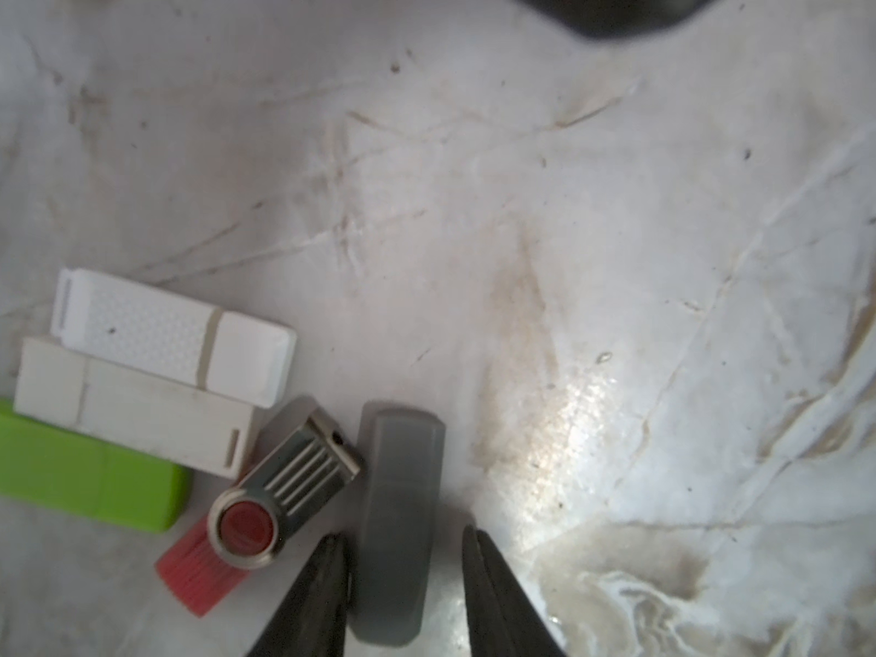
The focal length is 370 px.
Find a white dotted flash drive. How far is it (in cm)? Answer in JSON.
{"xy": [126, 322], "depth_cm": 7.7}
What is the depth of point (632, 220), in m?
0.086
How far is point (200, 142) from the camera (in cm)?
8.1
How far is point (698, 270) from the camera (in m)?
0.087
